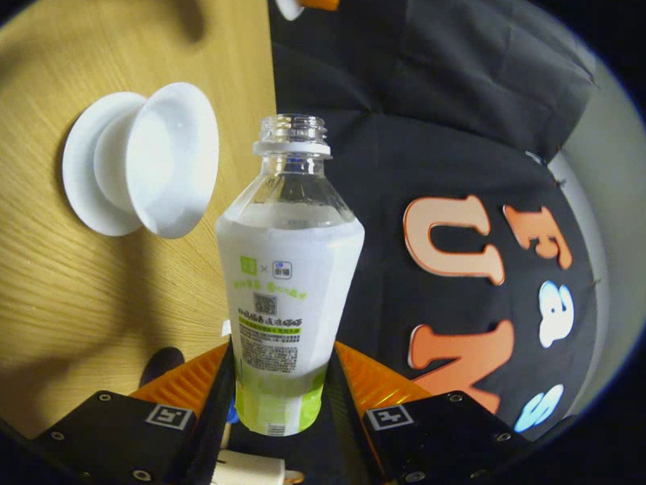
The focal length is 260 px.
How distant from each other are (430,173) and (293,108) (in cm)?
47.1

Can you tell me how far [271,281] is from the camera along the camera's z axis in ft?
0.253

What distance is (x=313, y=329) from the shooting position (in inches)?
3.52

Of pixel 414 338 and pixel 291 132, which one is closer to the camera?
pixel 291 132

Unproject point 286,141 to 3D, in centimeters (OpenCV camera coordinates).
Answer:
(-1.2, -4.1, 8.5)

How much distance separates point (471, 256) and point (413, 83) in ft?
2.106

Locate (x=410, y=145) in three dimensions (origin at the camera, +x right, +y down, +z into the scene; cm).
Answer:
(27.4, -32.3, 68.9)

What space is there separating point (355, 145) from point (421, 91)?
1.168ft

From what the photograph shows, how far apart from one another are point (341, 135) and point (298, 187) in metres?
0.696

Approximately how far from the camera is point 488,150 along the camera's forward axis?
0.686 m

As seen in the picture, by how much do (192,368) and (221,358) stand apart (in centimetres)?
1.7

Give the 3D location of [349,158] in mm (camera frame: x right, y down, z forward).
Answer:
(83, -267, 691)

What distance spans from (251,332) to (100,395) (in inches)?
2.74

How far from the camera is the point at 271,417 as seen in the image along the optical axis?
10.7 cm

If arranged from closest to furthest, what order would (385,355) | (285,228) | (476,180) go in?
(285,228)
(385,355)
(476,180)

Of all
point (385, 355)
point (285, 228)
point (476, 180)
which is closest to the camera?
point (285, 228)

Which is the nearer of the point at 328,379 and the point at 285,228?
the point at 285,228

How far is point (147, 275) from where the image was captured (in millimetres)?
165

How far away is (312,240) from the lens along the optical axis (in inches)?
2.98

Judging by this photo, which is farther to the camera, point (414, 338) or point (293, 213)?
point (414, 338)

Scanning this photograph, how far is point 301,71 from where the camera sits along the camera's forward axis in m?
0.666

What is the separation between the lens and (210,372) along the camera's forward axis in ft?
0.308

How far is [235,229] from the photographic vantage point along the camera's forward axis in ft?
0.251
